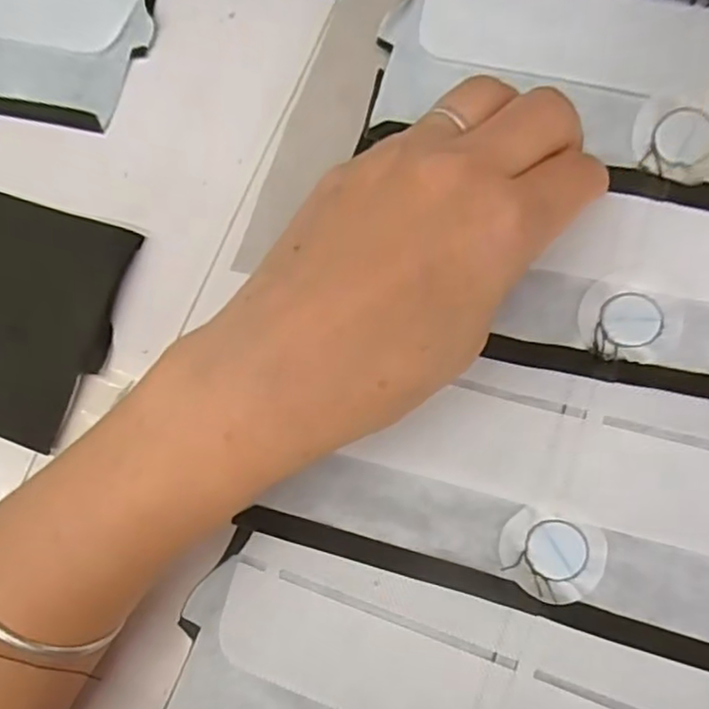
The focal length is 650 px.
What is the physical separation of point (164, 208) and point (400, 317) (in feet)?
0.585

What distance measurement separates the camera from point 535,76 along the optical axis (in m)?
0.280

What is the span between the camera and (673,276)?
24.9 cm

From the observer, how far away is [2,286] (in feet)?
1.035

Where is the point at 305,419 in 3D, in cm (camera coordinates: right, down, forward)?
(-1.4, 2.1, 18.8)

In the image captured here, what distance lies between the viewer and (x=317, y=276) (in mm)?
194

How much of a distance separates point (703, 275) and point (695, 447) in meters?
0.064

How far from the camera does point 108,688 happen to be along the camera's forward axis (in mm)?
253

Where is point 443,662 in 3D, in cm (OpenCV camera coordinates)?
(3.2, 11.0, 21.3)

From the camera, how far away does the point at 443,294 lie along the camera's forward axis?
7.53 inches

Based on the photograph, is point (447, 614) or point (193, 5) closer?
point (447, 614)

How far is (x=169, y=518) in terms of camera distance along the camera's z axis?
0.614 ft

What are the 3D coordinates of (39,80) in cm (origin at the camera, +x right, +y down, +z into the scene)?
(-15.3, -12.6, 35.7)

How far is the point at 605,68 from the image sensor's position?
275 mm

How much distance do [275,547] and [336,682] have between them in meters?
0.055

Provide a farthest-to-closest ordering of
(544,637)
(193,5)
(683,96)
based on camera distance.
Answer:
1. (193,5)
2. (683,96)
3. (544,637)

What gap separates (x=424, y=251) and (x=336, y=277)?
0.084 ft

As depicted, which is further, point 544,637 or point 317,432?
point 544,637

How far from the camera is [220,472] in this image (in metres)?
0.184

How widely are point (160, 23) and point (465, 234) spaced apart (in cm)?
23.9

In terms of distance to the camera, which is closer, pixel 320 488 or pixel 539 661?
pixel 539 661

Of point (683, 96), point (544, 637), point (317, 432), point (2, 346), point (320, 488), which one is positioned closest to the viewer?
point (317, 432)

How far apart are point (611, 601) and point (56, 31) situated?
1.191 feet
